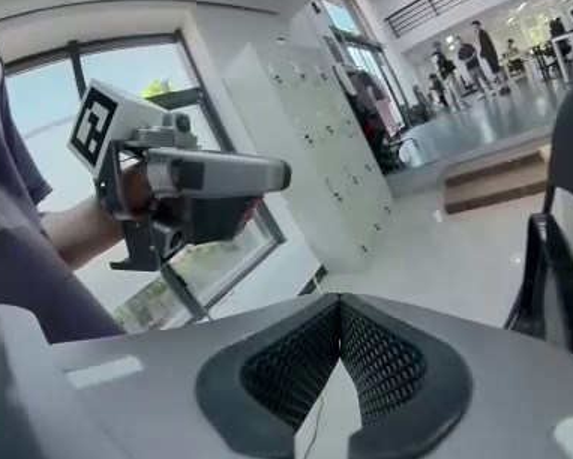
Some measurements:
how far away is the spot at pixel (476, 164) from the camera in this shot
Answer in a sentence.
From the viewpoint of this photo, the spot at pixel (476, 164) is 5.0 ft away.
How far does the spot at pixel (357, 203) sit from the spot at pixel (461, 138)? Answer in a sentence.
The real-world distance between the spot at pixel (461, 138) and the spot at pixel (357, 203) is approximately 5.8 ft.
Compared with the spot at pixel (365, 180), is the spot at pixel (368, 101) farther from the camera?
Yes.
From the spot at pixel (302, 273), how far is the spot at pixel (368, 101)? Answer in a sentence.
Measured point to point, the spot at pixel (302, 273) and the spot at pixel (368, 101) are 7.0 ft apart.
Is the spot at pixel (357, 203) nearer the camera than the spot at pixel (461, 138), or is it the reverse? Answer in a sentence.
Looking at the spot at pixel (357, 203) and the spot at pixel (461, 138), what sits nearer the lens is the spot at pixel (357, 203).
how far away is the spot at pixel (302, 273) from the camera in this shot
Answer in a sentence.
The photo places the spot at pixel (302, 273) at a depth of 6.1 ft.
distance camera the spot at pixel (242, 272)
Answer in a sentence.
By my estimate, the spot at pixel (242, 272) is 6.3 ft from the camera.
